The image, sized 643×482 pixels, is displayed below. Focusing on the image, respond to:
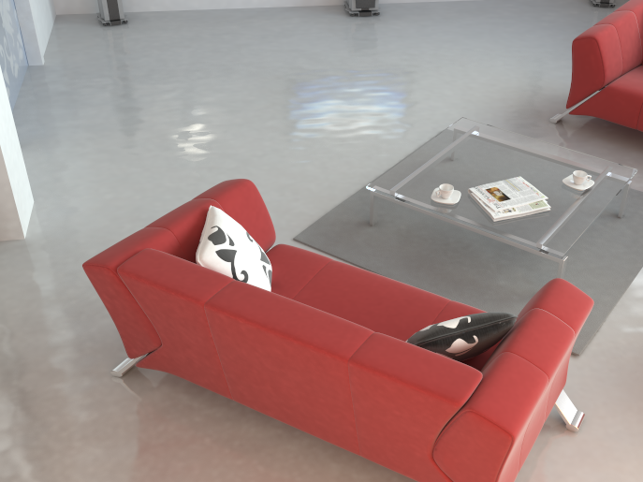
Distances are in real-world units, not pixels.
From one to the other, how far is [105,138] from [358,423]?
3421 millimetres

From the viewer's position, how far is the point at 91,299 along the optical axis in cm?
422

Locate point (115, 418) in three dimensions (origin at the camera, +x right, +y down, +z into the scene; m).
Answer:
(-0.86, 0.75, 3.53)

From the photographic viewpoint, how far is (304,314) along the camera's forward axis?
9.62 feet

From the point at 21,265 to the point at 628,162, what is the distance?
3.78 metres

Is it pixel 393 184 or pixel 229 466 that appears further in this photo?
pixel 393 184

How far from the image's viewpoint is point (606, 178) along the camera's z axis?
182 inches

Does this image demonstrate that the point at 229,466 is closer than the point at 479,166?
Yes

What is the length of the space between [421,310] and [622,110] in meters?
2.77

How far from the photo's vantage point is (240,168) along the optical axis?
533 cm

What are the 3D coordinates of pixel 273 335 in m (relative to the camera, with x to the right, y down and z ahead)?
(-0.16, 0.33, 2.86)

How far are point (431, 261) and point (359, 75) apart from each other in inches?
102

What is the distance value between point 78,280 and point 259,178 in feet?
4.49

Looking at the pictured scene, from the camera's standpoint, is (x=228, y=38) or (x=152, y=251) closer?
(x=152, y=251)

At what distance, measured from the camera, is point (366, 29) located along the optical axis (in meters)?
7.46

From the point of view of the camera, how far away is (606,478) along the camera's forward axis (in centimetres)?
320

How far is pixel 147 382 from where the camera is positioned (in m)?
3.71

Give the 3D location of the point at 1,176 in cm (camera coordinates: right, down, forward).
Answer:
(-166, -33, 445)

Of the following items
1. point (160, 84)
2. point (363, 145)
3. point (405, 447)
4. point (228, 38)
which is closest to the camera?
point (405, 447)

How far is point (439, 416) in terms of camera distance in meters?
2.64

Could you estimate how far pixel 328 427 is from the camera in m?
3.09

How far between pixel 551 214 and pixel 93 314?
2.38m

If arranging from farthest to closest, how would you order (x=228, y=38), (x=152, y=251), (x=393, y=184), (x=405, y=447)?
(x=228, y=38) > (x=393, y=184) > (x=152, y=251) > (x=405, y=447)
